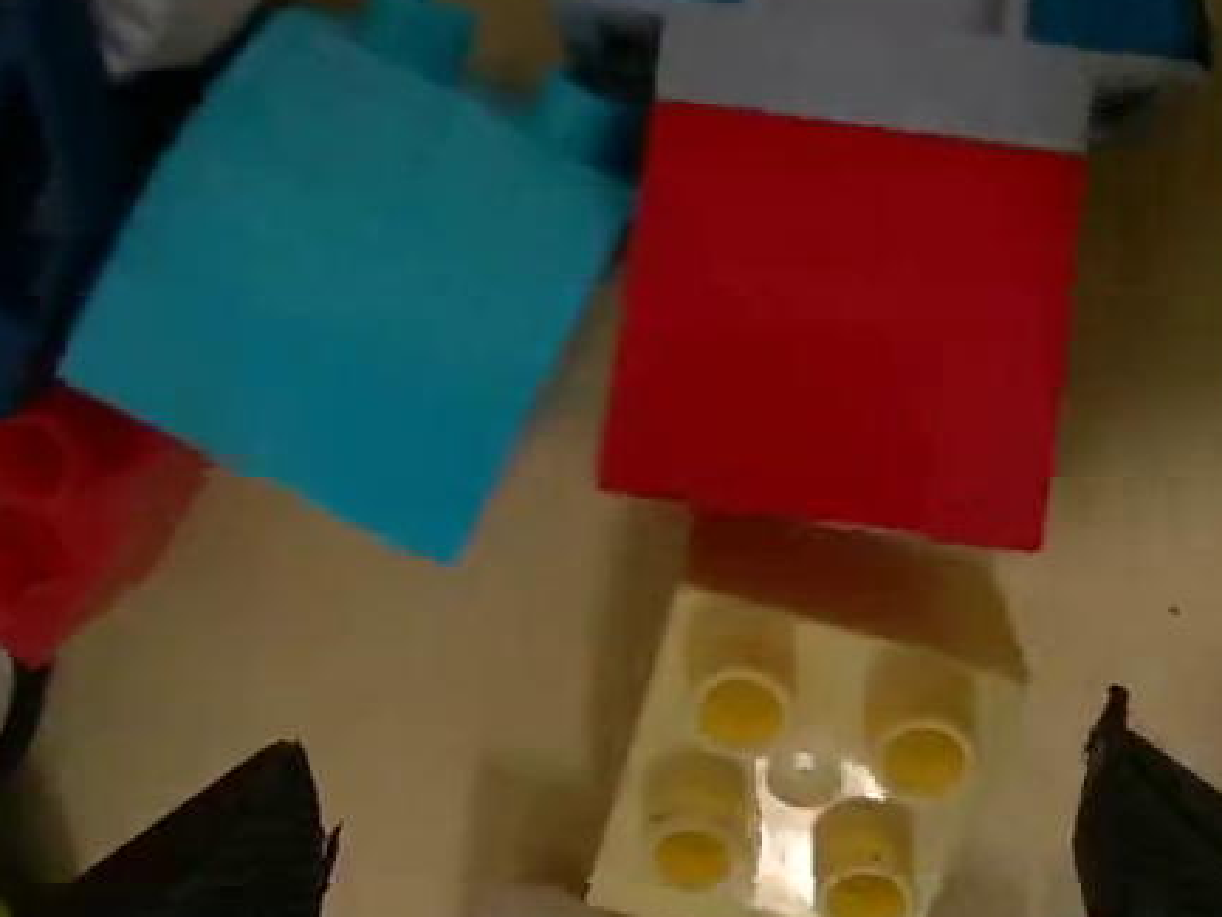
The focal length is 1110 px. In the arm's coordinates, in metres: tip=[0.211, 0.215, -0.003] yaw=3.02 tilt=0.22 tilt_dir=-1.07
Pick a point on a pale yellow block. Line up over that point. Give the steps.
Pale yellow block: at (811, 757)
Spot straight below the gripper: (709, 758)
Offset right in the picture ≈ 0.009 m
Offset up in the picture ≈ -0.001 m
Picture right, in the arm's axes = (cos(yaw), sin(yaw)) = (cos(3.02), sin(3.02)) = (-0.993, 0.121)
Picture up, in the arm's axes = (-sin(yaw), cos(yaw)) = (-0.121, -0.993)
Move = offset right × picture right + offset up × picture up = 0.009 × (-0.993, 0.121) + (-0.001) × (-0.121, -0.993) = (-0.009, 0.002) m
New position = tip + move = (0.211, 0.215) + (-0.009, 0.002) = (0.202, 0.217) m
Length of the move = √((-0.009)² + 0.002²) = 0.009 m
Lined up before moving (within 0.02 m)? 0.009 < 0.02, so yes
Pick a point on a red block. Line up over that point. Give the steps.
Red block: at (842, 314)
Spot straight below the gripper: (709, 758)
Offset right in the picture ≈ 0.011 m
Offset up in the picture ≈ 0.044 m
Picture right, in the arm's axes = (cos(yaw), sin(yaw)) = (cos(3.02), sin(3.02)) = (-0.993, 0.121)
Picture up, in the arm's axes = (-sin(yaw), cos(yaw)) = (-0.121, -0.993)
Move = offset right × picture right + offset up × picture up = 0.011 × (-0.993, 0.121) + 0.044 × (-0.121, -0.993) = (-0.016, -0.042) m
New position = tip + move = (0.211, 0.215) + (-0.016, -0.042) = (0.195, 0.173) m
Length of the move = √((-0.016)² + (-0.042)²) = 0.045 m
Lined up before moving (within 0.02 m)? 0.045 ≥ 0.02, so no
